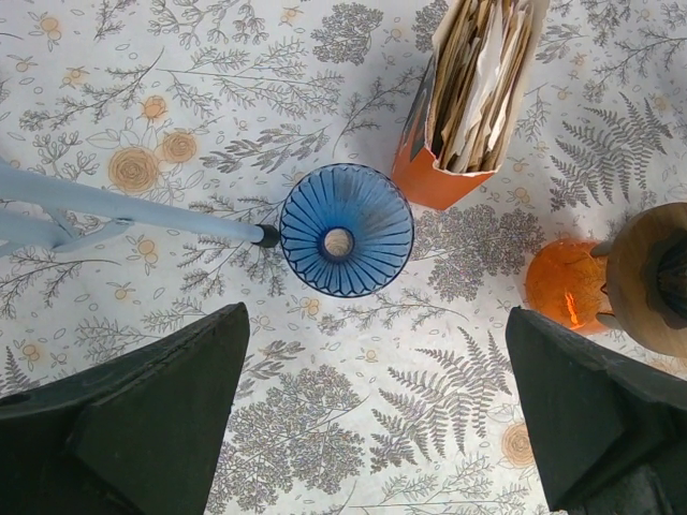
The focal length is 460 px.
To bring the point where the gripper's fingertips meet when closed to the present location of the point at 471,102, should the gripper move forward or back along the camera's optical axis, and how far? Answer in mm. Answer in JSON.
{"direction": "forward", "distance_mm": 110}

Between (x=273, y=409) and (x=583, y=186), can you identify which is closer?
(x=273, y=409)

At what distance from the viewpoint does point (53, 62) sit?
1.324ft

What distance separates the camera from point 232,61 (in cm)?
41.4

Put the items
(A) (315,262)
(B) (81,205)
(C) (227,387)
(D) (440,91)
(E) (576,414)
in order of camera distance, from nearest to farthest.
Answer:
(E) (576,414) → (C) (227,387) → (B) (81,205) → (D) (440,91) → (A) (315,262)

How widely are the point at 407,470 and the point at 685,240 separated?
0.915ft

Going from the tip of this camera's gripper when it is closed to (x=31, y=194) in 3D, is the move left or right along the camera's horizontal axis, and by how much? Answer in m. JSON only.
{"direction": "left", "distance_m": 0.141}

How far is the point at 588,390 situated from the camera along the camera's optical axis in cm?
8.8

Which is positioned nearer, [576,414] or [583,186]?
[576,414]

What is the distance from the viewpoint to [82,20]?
1.340 ft

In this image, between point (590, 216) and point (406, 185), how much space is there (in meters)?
0.196

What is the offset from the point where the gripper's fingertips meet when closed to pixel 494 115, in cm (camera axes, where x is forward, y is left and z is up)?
(14.4, -8.7, 11.3)

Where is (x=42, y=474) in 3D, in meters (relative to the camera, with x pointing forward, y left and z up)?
(0.065, 0.040, -0.029)

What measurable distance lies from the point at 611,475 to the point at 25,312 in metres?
0.426

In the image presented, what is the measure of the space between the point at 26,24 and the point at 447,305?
0.425 metres

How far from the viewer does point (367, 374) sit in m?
0.396

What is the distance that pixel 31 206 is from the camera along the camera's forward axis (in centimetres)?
39.2

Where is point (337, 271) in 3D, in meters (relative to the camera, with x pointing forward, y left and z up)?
(0.360, 0.004, -0.011)

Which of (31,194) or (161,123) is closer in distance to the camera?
(31,194)

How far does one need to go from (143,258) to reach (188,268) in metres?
0.037

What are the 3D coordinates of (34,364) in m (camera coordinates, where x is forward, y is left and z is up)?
(0.380, 0.240, -0.084)

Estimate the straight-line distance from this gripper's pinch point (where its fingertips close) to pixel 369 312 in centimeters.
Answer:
25.4

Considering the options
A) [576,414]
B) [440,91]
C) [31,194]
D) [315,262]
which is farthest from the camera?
[315,262]

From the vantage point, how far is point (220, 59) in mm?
413

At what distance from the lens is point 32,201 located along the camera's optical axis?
0.207 m

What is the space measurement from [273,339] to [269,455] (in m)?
0.095

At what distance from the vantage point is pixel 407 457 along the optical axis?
0.391 meters
